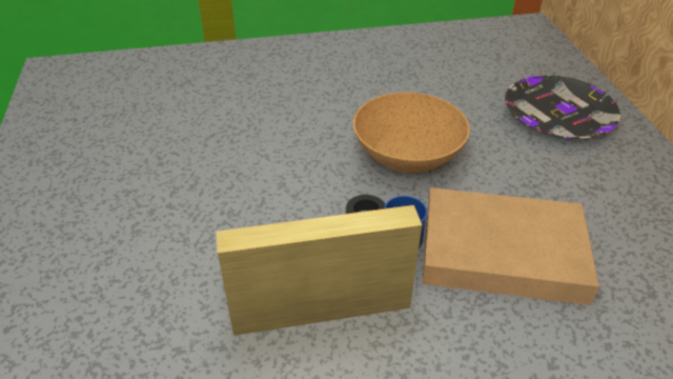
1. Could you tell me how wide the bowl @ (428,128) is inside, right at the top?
15cm
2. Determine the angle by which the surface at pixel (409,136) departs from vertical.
88 deg
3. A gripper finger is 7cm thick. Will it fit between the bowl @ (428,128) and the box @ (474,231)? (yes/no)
no
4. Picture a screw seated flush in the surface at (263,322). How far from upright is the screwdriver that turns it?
90 deg
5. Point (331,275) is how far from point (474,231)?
19cm
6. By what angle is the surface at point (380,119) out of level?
53 deg
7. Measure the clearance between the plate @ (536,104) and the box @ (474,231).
16cm
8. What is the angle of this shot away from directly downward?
48 deg
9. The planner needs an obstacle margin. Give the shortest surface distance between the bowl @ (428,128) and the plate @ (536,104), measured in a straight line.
10cm
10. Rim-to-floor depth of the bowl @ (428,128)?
5cm
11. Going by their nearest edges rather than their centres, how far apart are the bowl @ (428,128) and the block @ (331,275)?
16cm
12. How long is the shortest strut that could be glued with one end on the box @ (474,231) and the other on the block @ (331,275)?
2cm
